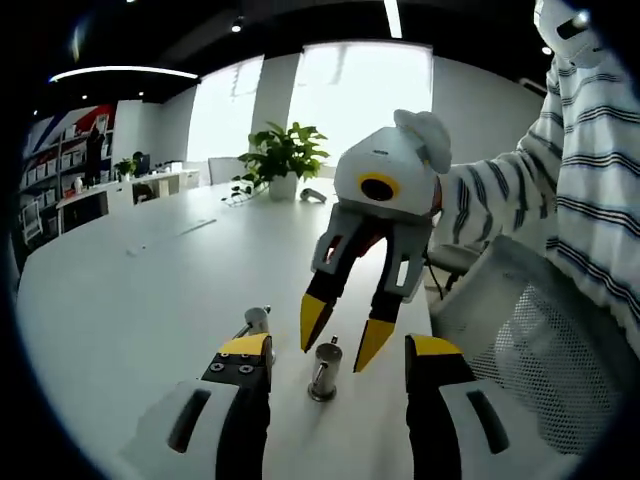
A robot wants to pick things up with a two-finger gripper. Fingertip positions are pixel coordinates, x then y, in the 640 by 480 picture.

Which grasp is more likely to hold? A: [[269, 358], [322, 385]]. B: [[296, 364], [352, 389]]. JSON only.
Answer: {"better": "B", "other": "finger_hits_object"}

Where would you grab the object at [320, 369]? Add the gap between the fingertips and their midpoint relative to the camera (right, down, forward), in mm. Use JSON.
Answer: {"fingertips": [[302, 365], [348, 384]], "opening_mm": 41, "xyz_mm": [-8, 105, 148]}

